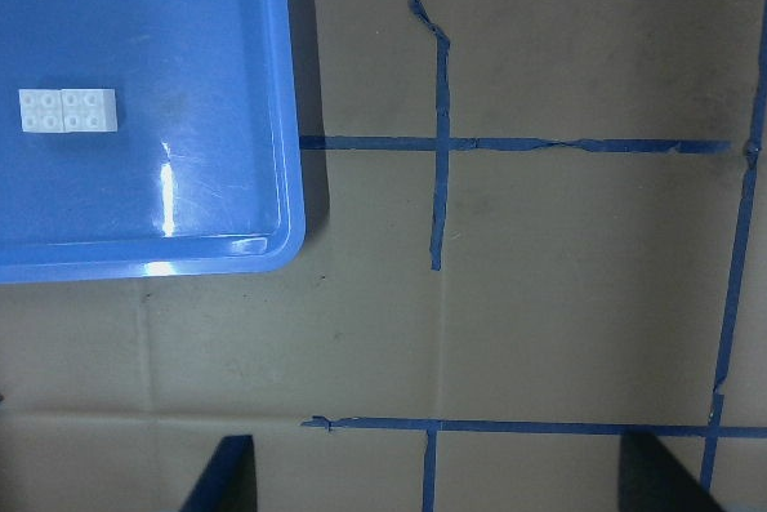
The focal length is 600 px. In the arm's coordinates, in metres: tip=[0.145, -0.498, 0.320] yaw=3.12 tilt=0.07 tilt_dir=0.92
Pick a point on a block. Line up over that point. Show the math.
Block: pixel (41, 107)
Where the gripper would land: (422, 241)
Error right in the picture ≈ -0.283 m
Error up in the picture ≈ 0.110 m
Picture right, in the arm's axes = (cos(yaw), sin(yaw)) = (cos(3.12), sin(3.12)) = (-1.000, 0.022)
Picture up, in the arm's axes = (-sin(yaw), cos(yaw)) = (-0.022, -1.000)
Move = error right × picture right + error up × picture up = -0.283 × (-1.000, 0.022) + 0.110 × (-0.022, -1.000) = (0.281, -0.116) m
Goal = tip + move = (0.145, -0.498) + (0.281, -0.116) = (0.426, -0.614) m
Length of the move = √(0.281² + (-0.116)²) = 0.304 m
Already lined up (within 0.02 m)? 0.304 ≥ 0.02, so no
